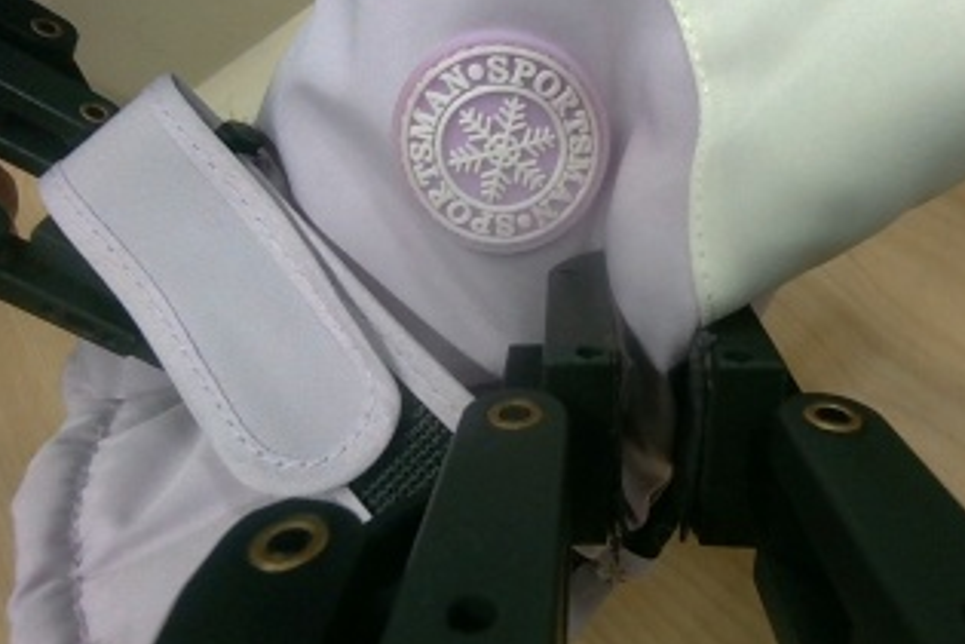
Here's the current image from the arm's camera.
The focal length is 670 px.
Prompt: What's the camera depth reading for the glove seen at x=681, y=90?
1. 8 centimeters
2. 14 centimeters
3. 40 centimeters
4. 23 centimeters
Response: 1

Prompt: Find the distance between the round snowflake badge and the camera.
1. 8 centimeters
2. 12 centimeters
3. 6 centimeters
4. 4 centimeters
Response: 1

